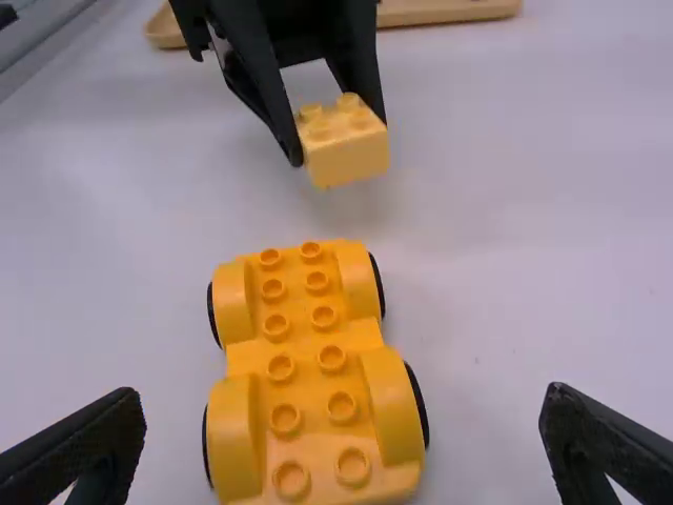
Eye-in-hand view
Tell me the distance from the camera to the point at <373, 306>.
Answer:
about 5.6 inches
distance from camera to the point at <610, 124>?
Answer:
about 10.0 inches
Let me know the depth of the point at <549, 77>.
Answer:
about 12.0 inches
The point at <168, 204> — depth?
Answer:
about 9.0 inches
